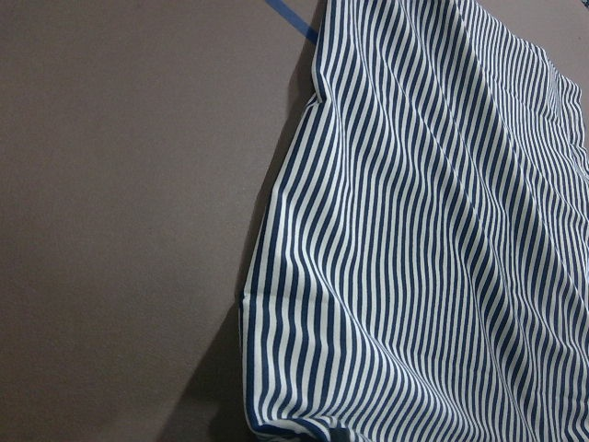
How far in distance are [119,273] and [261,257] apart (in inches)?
2.54

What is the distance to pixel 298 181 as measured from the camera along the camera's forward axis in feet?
0.751

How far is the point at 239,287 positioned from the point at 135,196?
0.062 metres

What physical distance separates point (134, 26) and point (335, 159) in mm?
122

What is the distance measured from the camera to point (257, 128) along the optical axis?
0.228m

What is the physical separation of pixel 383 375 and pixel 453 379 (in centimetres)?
6.3

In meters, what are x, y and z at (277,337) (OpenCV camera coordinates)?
(-0.008, 0.053, 0.198)

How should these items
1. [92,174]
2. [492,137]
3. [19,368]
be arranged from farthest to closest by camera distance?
[492,137] → [92,174] → [19,368]

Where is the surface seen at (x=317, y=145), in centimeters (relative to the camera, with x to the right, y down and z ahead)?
(1.3, -4.4, 24.1)

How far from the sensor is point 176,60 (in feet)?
0.694

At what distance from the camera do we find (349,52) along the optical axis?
0.277 m

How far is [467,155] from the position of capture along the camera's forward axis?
0.315 metres

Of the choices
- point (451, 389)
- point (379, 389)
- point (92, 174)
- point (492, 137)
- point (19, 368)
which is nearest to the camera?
point (19, 368)

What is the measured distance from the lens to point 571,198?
1.288 feet

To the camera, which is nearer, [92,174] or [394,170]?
[92,174]

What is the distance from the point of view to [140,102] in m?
0.196

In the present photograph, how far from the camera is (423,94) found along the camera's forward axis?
1.021 ft

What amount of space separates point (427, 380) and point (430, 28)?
0.262 m

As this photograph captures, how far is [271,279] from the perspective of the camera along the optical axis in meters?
0.205

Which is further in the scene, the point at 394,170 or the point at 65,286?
the point at 394,170

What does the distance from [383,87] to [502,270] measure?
0.509ft

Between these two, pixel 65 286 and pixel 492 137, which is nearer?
pixel 65 286

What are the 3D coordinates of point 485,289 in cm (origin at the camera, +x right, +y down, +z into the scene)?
(13.0, 4.5, 29.3)
